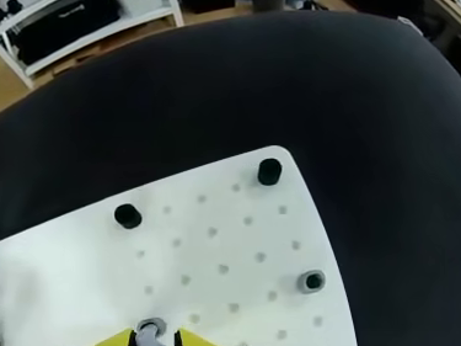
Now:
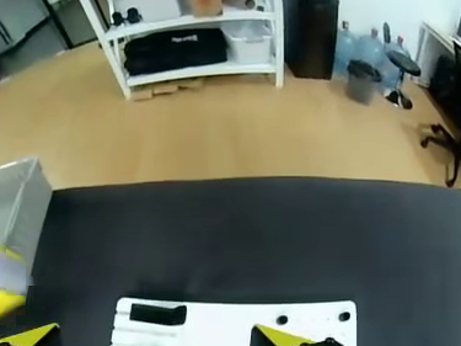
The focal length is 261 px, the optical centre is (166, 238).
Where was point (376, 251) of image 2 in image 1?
[293, 73]
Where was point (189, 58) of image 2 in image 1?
[81, 28]
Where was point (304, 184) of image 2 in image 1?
[150, 39]
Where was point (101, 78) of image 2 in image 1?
[6, 80]
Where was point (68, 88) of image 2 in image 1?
out of view
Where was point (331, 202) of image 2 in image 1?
[194, 42]
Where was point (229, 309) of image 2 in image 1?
[43, 229]
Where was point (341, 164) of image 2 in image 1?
hidden
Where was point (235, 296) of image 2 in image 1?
[54, 207]
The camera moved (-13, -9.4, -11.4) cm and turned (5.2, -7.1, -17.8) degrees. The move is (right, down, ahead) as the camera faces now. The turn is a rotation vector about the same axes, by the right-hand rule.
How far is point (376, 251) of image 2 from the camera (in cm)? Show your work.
In image 1: (293, 73)
Lens distortion: too large to triangulate
Estimated depth ≈ 26.5 cm
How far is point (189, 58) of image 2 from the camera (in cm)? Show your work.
In image 1: (81, 28)
Lens distortion: too large to triangulate
Estimated depth ≈ 149.3 cm
